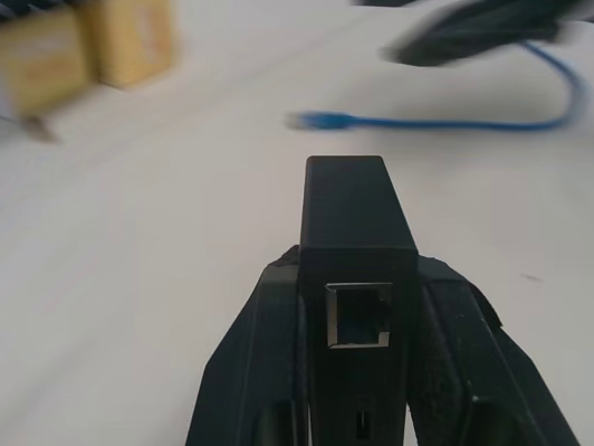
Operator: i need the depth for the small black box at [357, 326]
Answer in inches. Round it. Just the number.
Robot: 3
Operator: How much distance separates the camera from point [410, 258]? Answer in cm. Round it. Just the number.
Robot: 7
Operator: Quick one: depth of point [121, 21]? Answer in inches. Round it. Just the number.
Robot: 11
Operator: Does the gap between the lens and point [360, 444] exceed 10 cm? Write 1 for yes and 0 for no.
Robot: 0
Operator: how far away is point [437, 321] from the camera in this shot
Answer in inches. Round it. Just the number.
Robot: 3
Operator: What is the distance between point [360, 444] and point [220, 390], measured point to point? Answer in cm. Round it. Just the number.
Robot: 3
